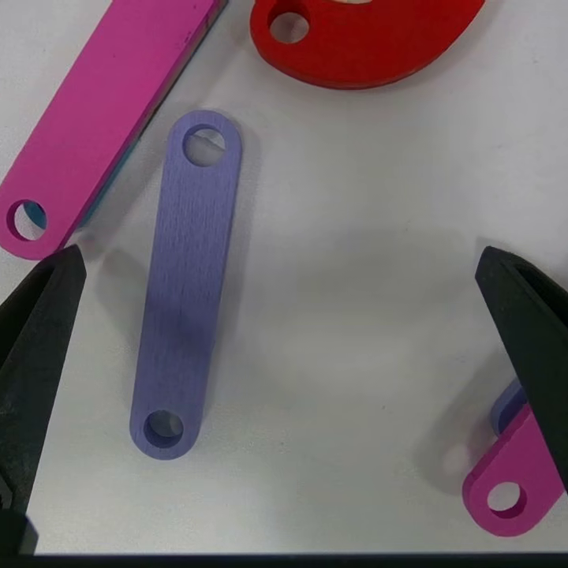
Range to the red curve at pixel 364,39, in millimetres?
119 mm.
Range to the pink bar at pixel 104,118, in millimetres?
118 mm.
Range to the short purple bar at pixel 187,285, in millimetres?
126 mm.
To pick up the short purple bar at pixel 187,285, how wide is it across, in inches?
0.7 in.
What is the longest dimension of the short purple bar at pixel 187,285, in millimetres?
88 mm.
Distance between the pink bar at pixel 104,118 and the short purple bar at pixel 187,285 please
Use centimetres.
4.4 cm.
